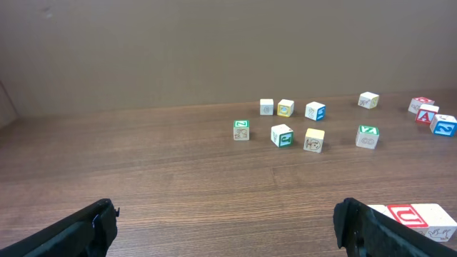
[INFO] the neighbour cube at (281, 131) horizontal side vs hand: right
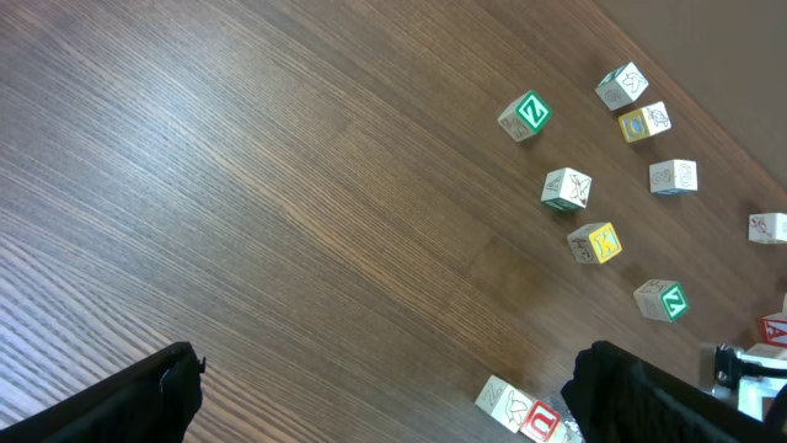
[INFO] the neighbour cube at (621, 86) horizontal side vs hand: right
